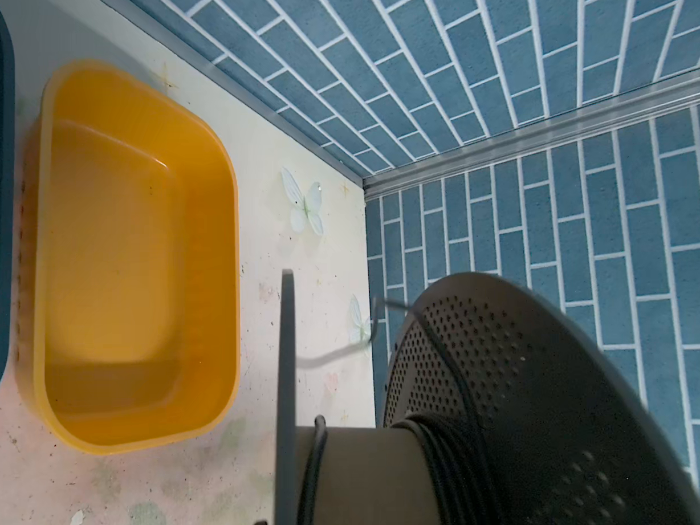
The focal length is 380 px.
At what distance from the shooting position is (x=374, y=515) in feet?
0.344

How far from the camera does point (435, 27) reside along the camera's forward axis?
0.479m

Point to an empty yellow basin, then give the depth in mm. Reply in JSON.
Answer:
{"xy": [132, 262], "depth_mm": 307}

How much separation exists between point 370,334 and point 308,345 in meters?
0.219

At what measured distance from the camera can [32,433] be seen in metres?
0.219

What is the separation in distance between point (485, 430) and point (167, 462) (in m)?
0.305

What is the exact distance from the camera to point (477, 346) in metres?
0.127

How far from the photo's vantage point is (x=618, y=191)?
667 millimetres

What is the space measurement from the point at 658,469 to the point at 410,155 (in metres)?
0.727

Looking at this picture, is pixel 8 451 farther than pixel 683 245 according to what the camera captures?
No

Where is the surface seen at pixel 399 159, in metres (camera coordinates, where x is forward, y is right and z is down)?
(0.774, 0.083, -0.173)

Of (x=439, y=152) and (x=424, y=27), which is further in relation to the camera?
(x=439, y=152)

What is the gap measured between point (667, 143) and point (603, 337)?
26.5 cm

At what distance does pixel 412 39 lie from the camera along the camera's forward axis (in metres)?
0.490

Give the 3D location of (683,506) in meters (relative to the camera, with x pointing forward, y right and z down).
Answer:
(0.067, 0.052, 0.037)

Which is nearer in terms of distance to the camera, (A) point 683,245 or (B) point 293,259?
(B) point 293,259

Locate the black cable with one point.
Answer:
(452, 476)

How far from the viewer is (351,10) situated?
43.9 cm

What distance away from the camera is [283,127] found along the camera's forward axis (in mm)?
569
